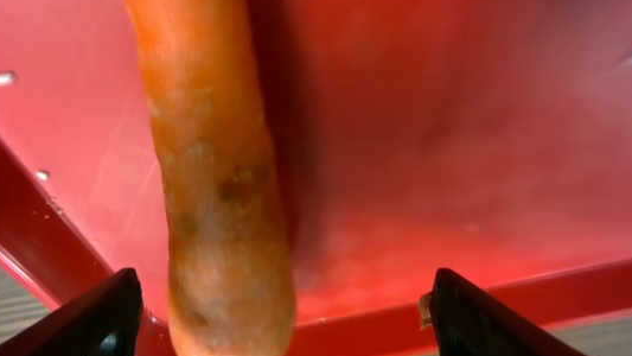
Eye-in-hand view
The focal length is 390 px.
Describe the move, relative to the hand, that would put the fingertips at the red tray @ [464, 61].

4.6 cm to the right, 5.0 cm up and 2.9 cm forward.

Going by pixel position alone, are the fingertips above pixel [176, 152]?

No.

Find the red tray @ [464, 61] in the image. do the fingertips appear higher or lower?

Lower.

